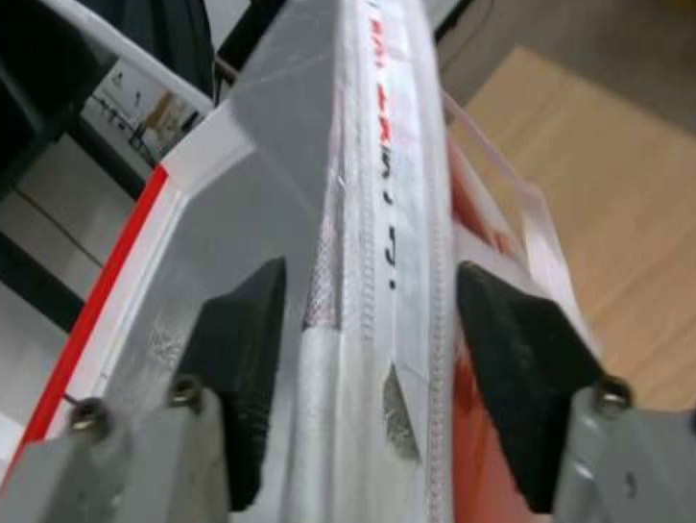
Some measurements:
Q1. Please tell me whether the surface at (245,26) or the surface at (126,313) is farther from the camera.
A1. surface at (245,26)

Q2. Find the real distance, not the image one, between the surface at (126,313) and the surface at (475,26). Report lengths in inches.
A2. 100.8

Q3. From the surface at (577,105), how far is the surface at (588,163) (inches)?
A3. 2.9

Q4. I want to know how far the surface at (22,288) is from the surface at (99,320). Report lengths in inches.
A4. 24.6

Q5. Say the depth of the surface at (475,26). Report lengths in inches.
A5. 99.3

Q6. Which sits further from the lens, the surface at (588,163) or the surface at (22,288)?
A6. surface at (22,288)

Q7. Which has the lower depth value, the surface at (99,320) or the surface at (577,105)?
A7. surface at (99,320)

